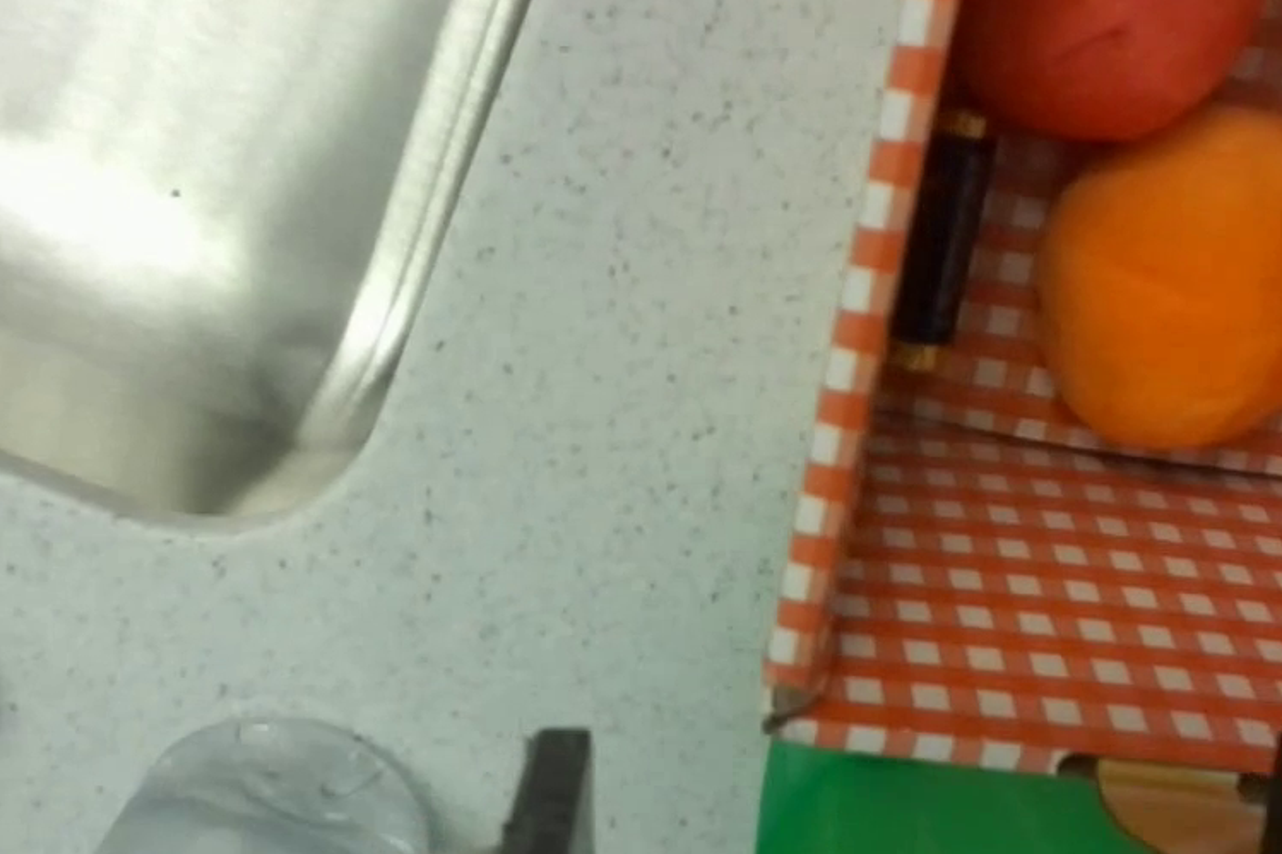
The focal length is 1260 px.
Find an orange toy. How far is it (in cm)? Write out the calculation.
Position in the image: (1198, 262)
Edge pixels: (1132, 148), (1266, 416)
Size in the image = sqrt((1266 - 1132)^2 + (416 - 148)^2) = 300 px
True size: about 5.6 cm
Depth = focal length * true size / size in the image = 1260 * 5.6 / 300 = 23.5 cm
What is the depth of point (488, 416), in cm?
27.2
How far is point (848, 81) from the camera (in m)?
0.24
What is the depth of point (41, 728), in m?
0.31
